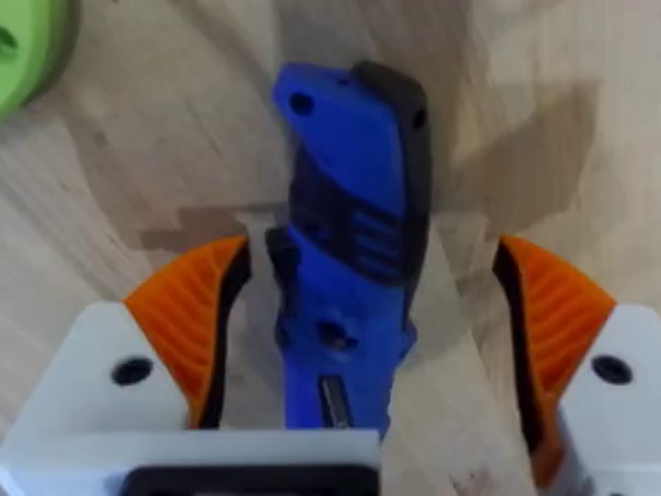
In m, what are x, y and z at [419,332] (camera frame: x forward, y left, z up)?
(0.243, -0.043, -0.041)

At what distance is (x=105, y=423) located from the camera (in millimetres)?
128

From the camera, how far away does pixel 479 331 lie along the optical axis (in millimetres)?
245

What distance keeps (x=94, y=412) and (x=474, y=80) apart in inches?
5.90

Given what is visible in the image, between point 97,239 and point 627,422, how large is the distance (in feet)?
0.61

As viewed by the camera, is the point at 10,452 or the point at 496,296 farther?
the point at 496,296

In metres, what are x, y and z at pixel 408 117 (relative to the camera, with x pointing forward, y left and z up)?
(0.160, -0.025, 0.042)

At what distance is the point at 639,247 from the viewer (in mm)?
218

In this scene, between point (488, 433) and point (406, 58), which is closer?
point (406, 58)

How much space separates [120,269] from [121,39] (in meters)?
0.09

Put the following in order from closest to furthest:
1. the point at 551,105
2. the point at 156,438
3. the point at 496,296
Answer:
the point at 156,438 < the point at 551,105 < the point at 496,296

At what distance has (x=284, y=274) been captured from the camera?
0.612ft

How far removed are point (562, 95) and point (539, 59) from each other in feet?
0.06

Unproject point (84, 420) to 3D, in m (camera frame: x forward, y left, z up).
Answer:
(0.129, 0.061, -0.043)

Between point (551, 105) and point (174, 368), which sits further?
point (551, 105)

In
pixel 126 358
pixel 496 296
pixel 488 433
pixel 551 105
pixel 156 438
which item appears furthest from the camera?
pixel 488 433

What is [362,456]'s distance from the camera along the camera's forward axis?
10.9 centimetres

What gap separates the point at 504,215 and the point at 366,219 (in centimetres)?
6.5

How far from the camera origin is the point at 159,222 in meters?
0.20

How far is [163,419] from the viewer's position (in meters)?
0.13

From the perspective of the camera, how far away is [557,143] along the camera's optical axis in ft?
0.60

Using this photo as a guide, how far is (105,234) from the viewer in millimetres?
197

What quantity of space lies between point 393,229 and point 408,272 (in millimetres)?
18
